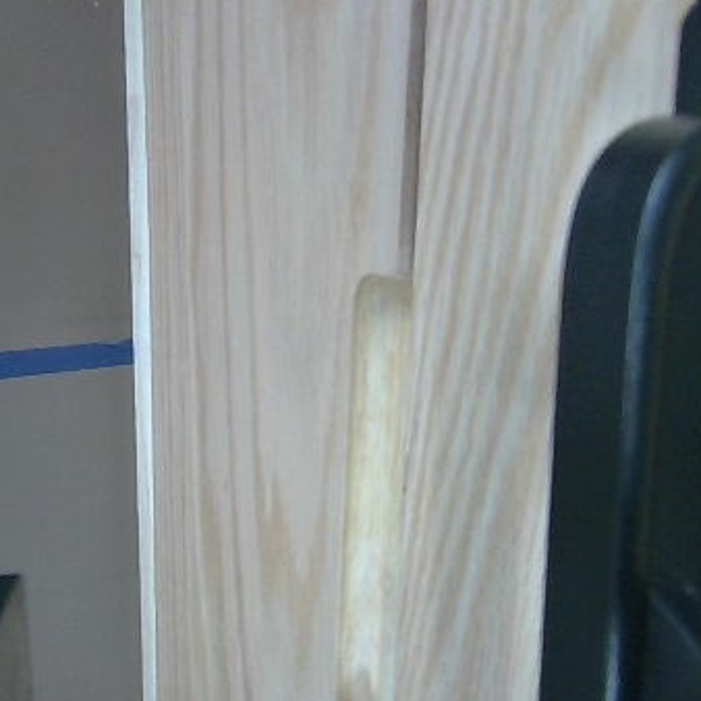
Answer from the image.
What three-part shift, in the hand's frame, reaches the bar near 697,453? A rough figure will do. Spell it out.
six centimetres to the right, three centimetres up and one centimetre back

